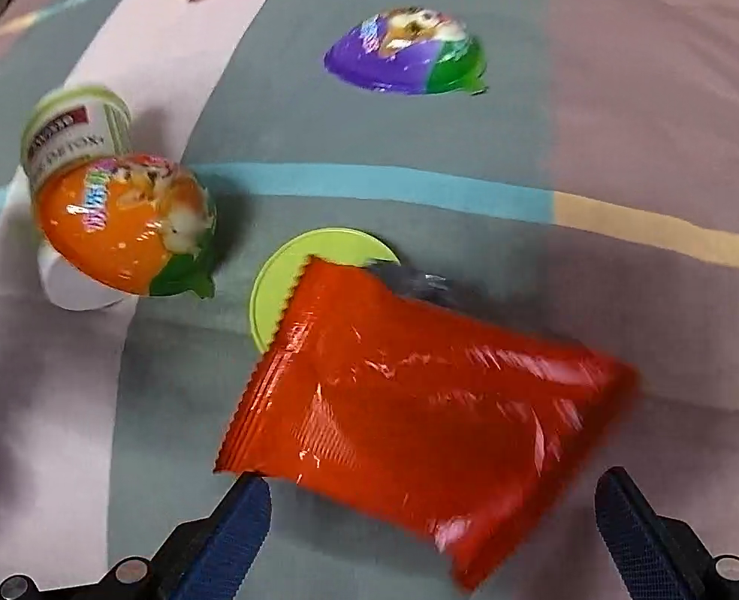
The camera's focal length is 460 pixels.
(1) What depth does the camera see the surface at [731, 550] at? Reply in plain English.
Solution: The range from the camera to the surface at [731, 550] is 0.111 meters.
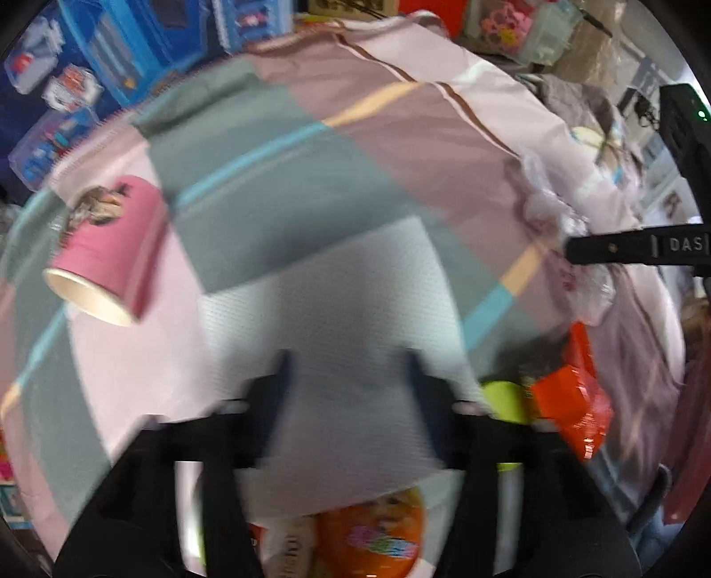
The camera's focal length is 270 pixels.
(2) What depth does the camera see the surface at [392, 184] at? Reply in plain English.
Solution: The range from the camera to the surface at [392, 184] is 0.190 meters.
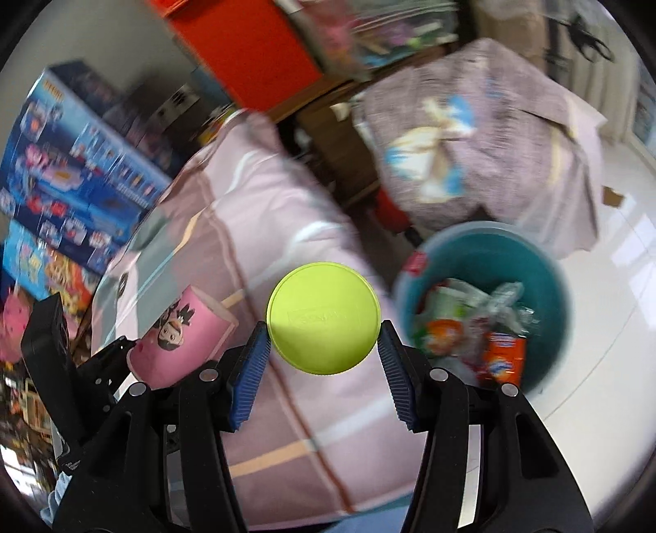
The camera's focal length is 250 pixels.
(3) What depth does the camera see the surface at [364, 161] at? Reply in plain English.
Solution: The range from the camera to the surface at [364, 161] is 0.652 meters.
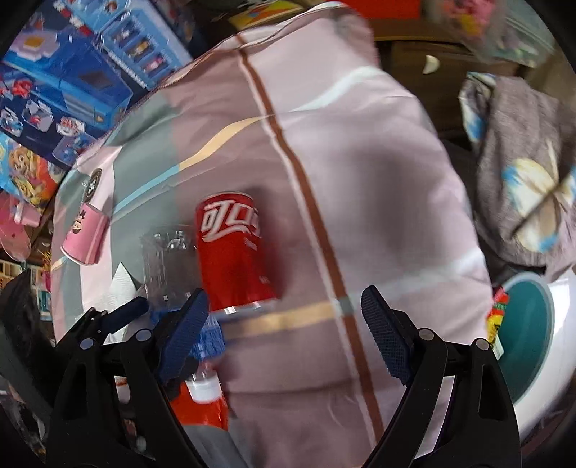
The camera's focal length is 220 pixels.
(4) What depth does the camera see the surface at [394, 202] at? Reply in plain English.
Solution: The range from the camera to the surface at [394, 202] is 0.164 meters.
